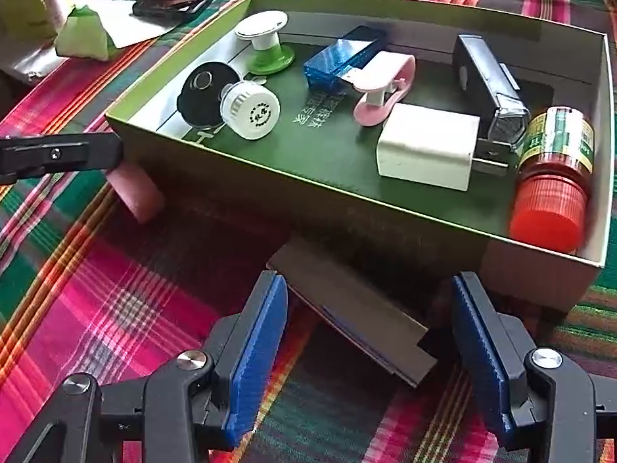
**Please state whether the grey flat case at column 353, row 311 is down or up from the box at column 301, row 192 in the image frame.**
down

**Is the grey flat case at column 353, row 311 thinner than 3cm in width? (Y/N)**
Y

